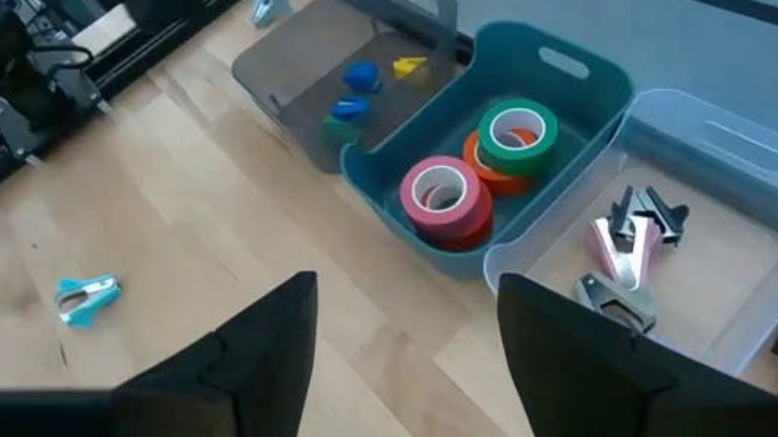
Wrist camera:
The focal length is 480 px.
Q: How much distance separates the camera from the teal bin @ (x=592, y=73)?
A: Its depth is about 0.374 m.
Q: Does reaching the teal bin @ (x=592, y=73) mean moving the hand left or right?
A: Right, that's it.
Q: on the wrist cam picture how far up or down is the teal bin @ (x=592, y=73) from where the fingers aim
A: I'd say 0.026 m up.
